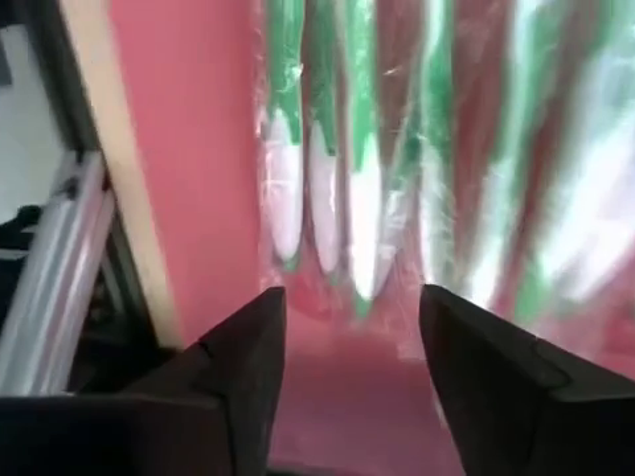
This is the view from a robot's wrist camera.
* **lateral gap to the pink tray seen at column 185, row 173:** left 66 millimetres
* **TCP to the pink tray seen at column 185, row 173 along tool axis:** 76 millimetres
